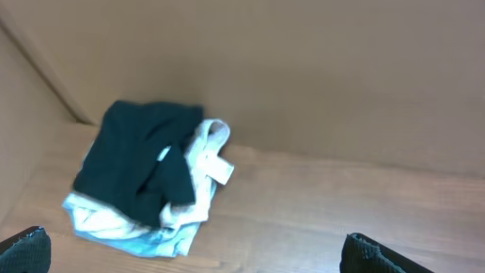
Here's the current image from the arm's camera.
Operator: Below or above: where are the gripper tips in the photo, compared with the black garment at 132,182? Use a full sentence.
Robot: In the photo, the gripper tips are below the black garment at 132,182.
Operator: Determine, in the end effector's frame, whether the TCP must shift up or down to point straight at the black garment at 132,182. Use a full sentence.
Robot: For pointing at the black garment at 132,182, the required vertical shift in the end effector's frame is down.
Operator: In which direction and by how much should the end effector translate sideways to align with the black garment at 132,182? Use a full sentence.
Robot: The left/right displacement of the black garment at 132,182 relative to the tool tip is 102 millimetres left.
